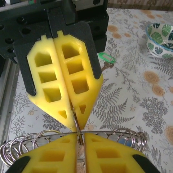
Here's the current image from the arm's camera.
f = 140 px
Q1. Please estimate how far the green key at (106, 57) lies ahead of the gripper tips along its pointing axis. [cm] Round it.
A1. 30 cm

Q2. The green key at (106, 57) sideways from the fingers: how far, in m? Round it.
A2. 0.07 m to the right

